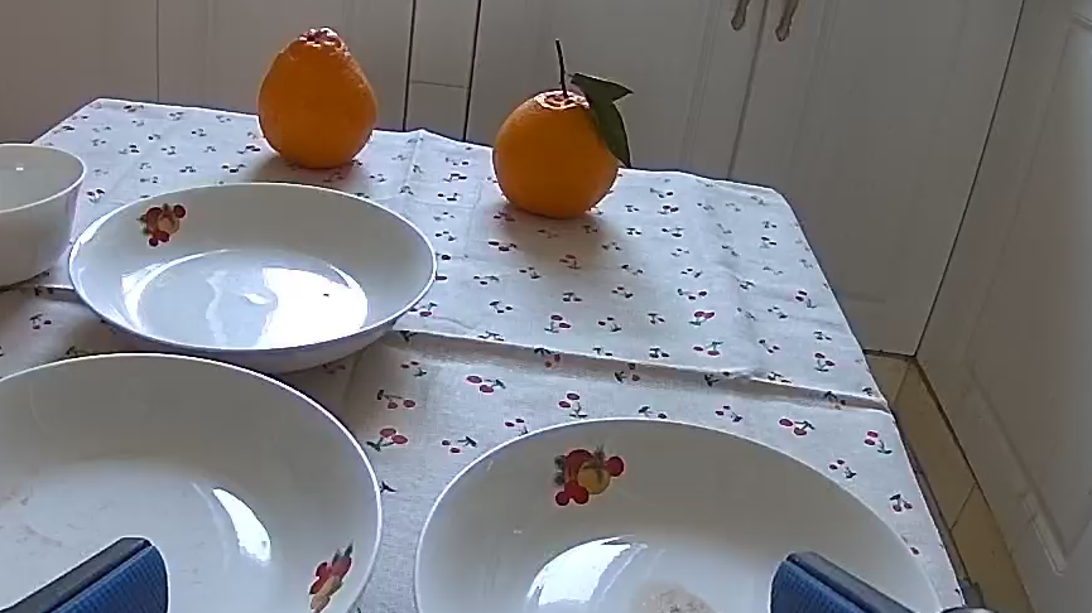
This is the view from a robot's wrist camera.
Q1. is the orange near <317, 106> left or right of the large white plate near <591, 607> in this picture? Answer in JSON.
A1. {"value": "left"}

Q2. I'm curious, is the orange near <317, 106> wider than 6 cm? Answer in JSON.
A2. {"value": true}

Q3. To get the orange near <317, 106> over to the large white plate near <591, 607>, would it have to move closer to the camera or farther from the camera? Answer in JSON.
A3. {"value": "closer"}

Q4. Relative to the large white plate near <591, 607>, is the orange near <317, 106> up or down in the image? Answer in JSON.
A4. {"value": "up"}

